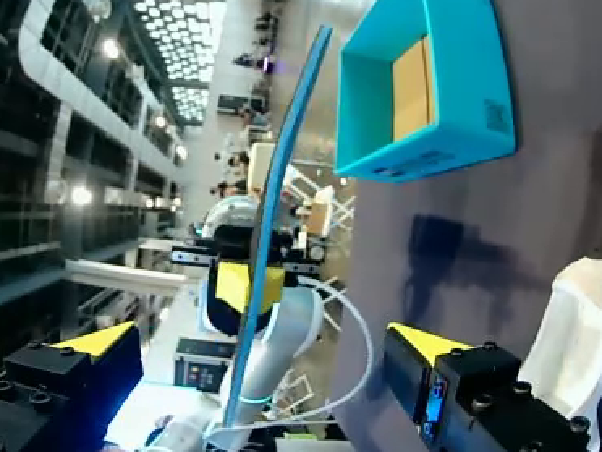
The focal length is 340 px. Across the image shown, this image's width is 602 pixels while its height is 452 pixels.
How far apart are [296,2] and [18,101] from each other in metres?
5.478

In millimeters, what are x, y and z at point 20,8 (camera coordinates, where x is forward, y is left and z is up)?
(2877, 3973, 3116)

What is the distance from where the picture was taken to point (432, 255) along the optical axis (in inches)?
22.53

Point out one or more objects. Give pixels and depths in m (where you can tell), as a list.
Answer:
- open teal box [419,83]: 0.621 m
- insole [269,198]

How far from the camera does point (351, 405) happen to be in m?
0.793

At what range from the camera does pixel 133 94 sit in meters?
6.753

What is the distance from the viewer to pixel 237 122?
713.4 cm

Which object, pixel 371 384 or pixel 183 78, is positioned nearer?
pixel 371 384

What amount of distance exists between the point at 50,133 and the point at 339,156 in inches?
249.55

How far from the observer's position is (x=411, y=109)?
654mm

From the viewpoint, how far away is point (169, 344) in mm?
5158

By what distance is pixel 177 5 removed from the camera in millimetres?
6178

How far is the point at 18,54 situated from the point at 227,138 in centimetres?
467.3

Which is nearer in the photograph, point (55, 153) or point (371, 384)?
point (371, 384)

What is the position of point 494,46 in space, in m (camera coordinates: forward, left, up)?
(0.383, -0.287, 0.248)

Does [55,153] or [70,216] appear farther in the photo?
[70,216]

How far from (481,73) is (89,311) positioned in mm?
7820

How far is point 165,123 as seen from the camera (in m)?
7.063
